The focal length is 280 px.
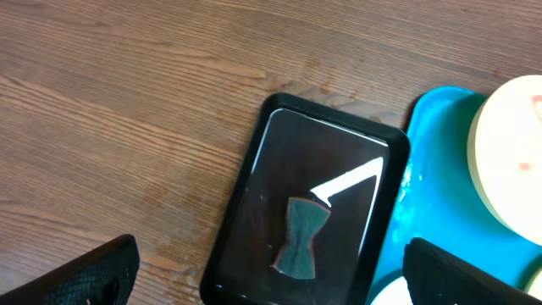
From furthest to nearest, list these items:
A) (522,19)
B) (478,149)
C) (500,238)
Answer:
(522,19)
(500,238)
(478,149)

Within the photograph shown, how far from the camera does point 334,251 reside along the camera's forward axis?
0.35 m

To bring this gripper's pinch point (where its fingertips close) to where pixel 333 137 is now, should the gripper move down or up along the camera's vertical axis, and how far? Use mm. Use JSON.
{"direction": "up", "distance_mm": 55}

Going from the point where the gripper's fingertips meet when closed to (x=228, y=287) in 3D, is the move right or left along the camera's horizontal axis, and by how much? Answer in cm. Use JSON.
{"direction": "left", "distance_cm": 5.6}

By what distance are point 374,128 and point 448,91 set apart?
113 millimetres

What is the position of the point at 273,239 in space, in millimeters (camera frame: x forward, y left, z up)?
(358, -1, -112)

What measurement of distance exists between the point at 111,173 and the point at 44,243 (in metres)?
0.13

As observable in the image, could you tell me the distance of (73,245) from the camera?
1.216ft

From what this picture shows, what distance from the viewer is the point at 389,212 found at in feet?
1.07

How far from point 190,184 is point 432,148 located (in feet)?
1.07

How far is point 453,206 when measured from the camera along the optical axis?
352 millimetres

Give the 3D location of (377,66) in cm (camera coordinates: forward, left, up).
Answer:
(38.4, -14.7, 12.2)

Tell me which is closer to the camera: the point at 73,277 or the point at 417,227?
the point at 73,277

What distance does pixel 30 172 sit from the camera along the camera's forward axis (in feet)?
1.27

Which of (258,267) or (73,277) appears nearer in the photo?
(73,277)

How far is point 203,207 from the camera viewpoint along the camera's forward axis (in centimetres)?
36.9

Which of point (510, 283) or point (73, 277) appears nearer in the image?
point (73, 277)

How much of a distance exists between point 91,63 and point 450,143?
0.52m

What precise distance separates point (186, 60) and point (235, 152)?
6.05 inches

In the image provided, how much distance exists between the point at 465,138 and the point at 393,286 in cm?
21.5

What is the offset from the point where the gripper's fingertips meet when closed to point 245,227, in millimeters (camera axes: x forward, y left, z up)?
(266, 35, -63)

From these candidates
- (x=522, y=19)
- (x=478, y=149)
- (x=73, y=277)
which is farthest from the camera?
(x=522, y=19)

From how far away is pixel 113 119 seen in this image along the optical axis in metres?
0.39

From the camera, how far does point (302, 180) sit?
366 mm

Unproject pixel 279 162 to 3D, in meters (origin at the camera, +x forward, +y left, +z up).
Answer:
(0.370, -0.010, -0.012)

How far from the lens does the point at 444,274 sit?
0.07 metres

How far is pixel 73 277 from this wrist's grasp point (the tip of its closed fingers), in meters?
0.06
